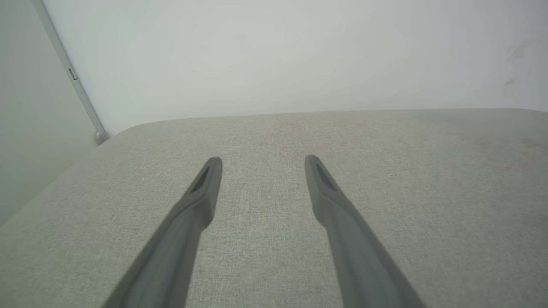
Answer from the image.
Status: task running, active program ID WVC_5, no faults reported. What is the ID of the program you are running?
WVC_5
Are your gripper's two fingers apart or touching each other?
The two fingers are apart, with a gap between them.
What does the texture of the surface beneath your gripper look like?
It has a fine, speckled texture, a bit like woven cloth or carpet.
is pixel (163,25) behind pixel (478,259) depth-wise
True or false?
True.
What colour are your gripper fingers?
Grey
